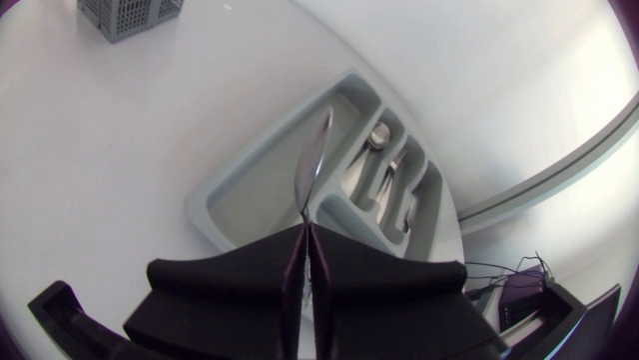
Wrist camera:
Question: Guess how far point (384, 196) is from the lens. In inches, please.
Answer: 13.6 in

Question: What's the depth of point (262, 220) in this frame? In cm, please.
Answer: 22.5 cm

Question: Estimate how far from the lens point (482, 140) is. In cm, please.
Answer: 57.2 cm

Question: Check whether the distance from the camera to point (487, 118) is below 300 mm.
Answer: no

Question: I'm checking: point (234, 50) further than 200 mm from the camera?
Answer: yes

